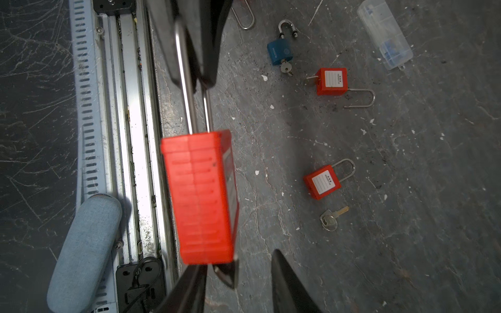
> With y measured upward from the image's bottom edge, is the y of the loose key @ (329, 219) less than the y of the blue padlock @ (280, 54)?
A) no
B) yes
B
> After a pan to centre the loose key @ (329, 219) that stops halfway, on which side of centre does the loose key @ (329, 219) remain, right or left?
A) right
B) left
A
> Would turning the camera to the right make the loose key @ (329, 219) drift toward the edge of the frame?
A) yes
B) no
B
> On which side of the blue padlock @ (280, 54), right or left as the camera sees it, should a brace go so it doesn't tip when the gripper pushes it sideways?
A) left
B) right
B
